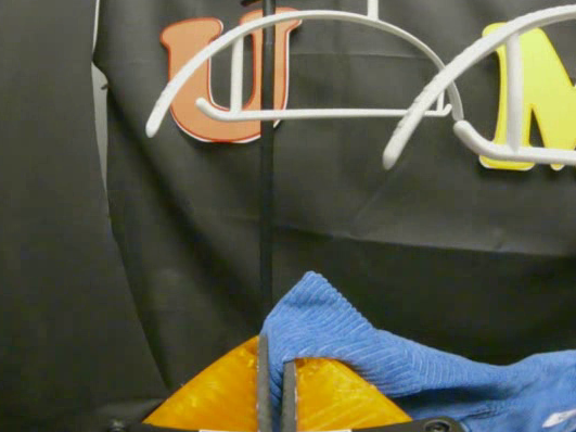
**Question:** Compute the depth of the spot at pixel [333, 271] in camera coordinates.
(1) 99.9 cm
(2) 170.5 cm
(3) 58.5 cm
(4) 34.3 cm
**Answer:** 3

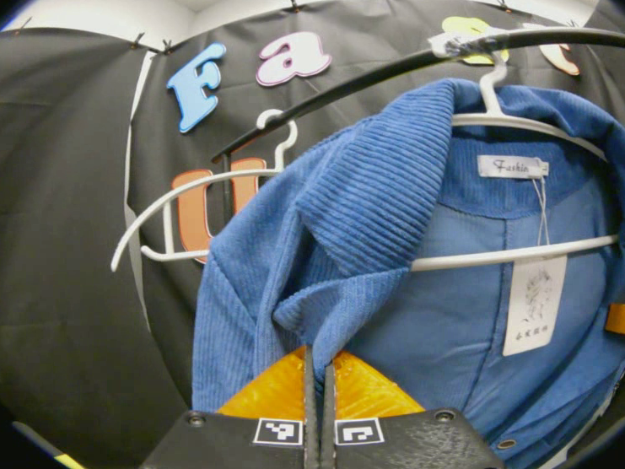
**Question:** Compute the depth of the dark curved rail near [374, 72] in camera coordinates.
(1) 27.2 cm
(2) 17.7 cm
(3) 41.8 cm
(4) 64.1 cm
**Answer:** 2

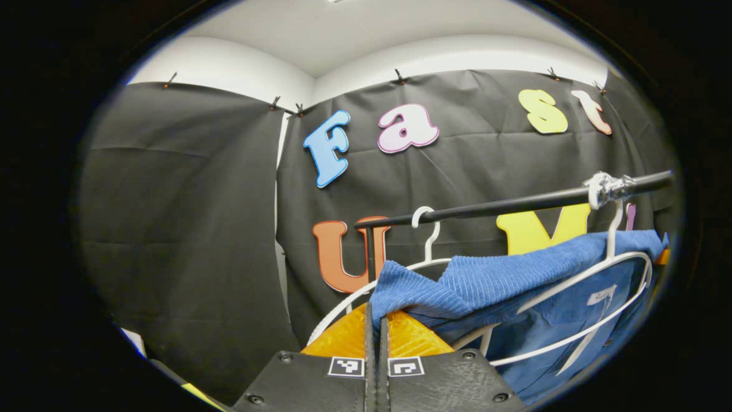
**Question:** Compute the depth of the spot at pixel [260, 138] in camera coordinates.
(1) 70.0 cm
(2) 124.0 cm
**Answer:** 1

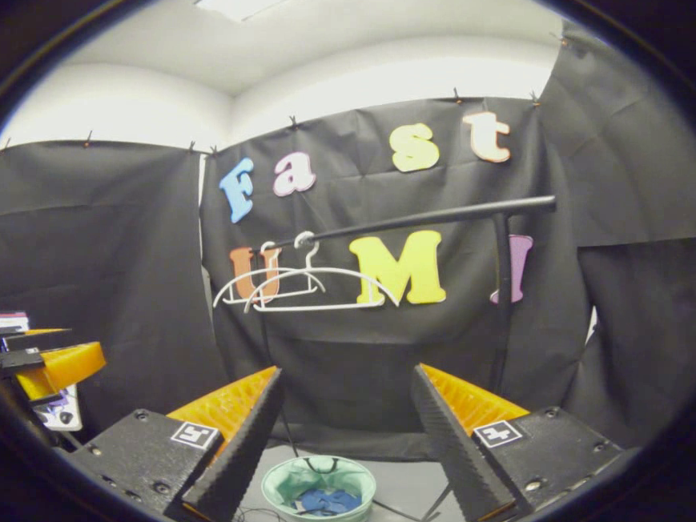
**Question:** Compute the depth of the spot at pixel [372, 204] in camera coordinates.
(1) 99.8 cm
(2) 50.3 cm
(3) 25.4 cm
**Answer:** 1

